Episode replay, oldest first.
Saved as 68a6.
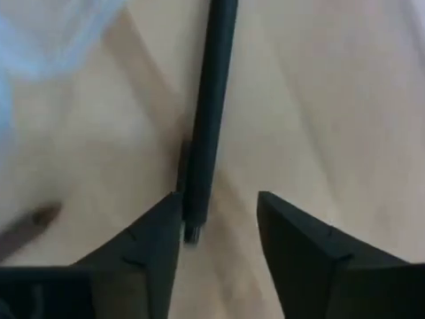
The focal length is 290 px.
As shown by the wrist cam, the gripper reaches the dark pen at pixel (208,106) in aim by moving up.
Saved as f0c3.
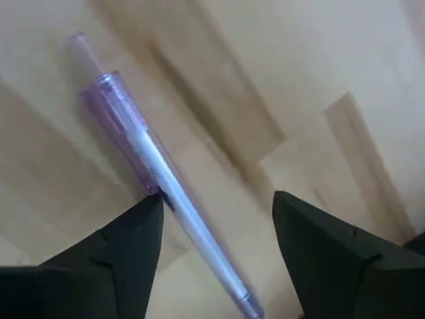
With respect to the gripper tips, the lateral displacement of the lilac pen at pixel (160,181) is 0.025m to the left.
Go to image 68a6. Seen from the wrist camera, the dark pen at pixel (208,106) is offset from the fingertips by 0.007m to the left.
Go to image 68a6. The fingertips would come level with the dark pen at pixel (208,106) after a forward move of 0.018m.
